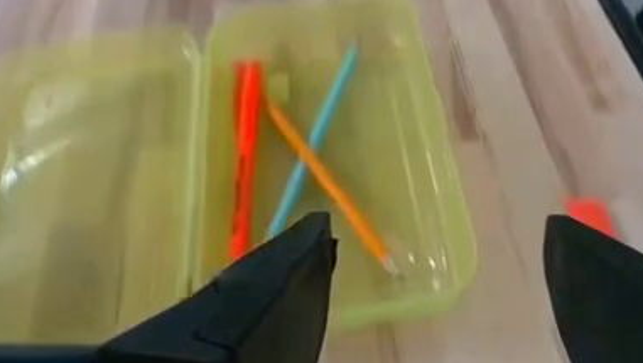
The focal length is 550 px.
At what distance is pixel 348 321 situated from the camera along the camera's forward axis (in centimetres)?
28.1

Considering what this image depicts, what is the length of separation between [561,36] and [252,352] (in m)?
0.415

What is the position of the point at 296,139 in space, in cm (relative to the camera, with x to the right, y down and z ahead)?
(-1.5, -2.7, 34.9)

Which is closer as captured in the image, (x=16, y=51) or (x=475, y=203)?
(x=475, y=203)

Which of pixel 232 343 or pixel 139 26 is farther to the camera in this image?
pixel 139 26

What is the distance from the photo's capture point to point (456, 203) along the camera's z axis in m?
0.328

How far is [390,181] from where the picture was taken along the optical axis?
339 millimetres

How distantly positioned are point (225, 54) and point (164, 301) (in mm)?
169

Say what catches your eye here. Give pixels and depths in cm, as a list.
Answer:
- green pencil (329, 102): 36.4 cm
- orange pencil (328, 183): 33.0 cm
- red-orange pen (243, 159): 34.8 cm

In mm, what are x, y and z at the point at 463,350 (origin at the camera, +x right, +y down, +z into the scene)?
(75, 89, 285)

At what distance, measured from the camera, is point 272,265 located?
8.3cm

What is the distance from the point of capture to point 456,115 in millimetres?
368

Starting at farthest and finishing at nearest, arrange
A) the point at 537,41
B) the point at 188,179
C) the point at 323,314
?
the point at 537,41
the point at 188,179
the point at 323,314

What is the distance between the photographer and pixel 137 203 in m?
0.343

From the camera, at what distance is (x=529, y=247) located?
313 mm

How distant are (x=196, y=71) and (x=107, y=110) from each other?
0.208 ft

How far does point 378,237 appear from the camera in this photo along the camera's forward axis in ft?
1.033

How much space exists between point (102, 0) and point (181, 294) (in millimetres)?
259
